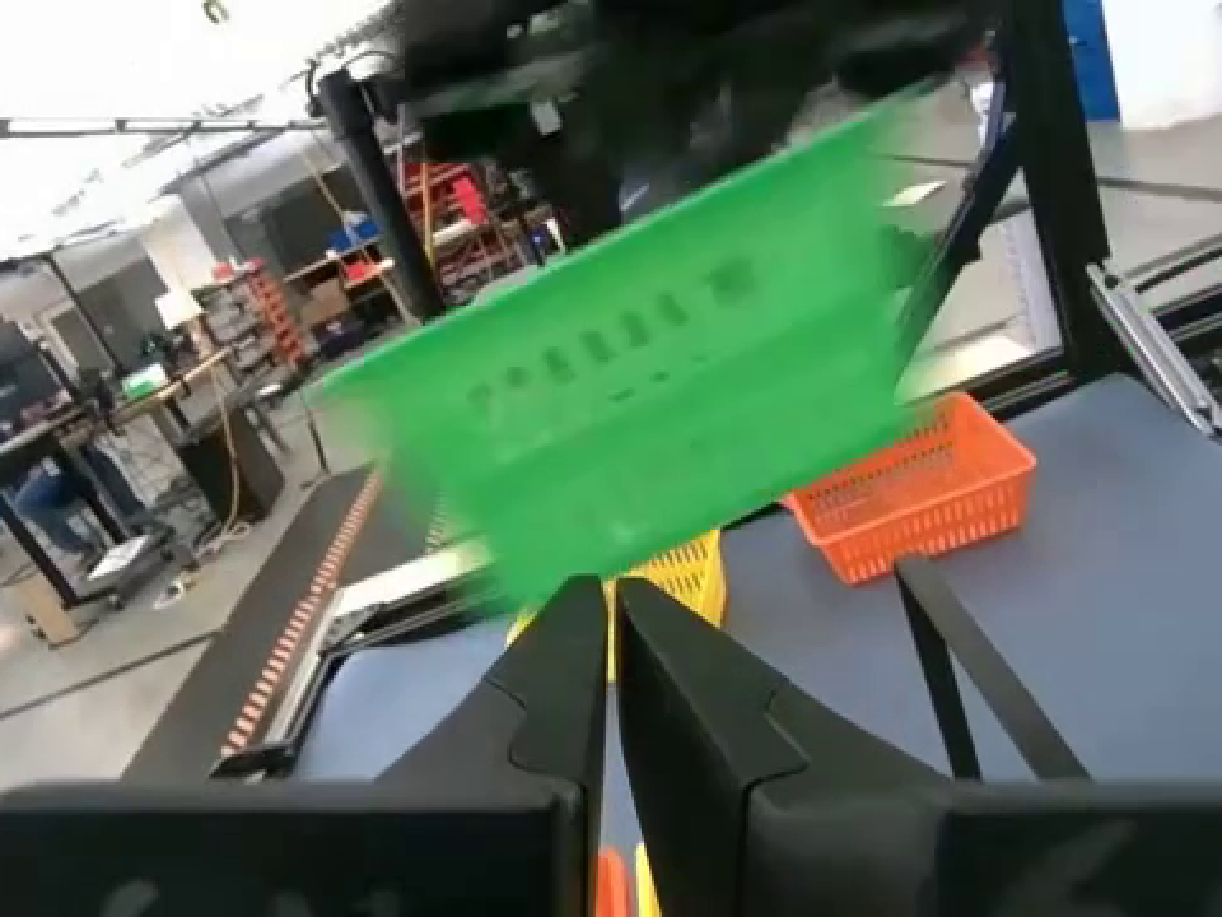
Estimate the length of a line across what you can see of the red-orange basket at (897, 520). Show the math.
Real span ≈ 14.6 cm
Edges: (828, 557), (1014, 441)
Apparent span = √((1014 − 828)² + (557 − 441)²) = 219 px
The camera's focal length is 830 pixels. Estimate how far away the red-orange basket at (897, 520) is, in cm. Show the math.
Depth = focal length × real span / apparent span = 830 × 14.6 / 219 = 55.3 cm
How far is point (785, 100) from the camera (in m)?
0.25
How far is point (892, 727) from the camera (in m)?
0.46
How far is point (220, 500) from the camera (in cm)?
382.0
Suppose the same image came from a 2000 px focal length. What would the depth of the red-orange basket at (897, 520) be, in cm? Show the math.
Depth = focal length × real span / apparent span = 2000 × 14.6 / 219 = 133.3 cm
